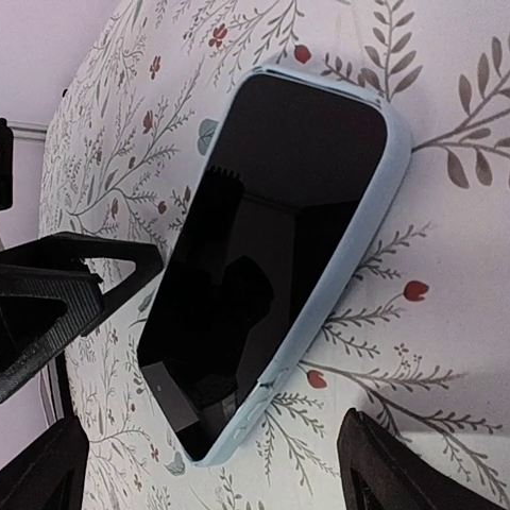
Say whether the arm needs to shift left or right to align with the light blue phone case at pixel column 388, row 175. Answer: right
Up or down, in the image from the gripper's camera, to point the fingers at the light blue phone case? Answer: up
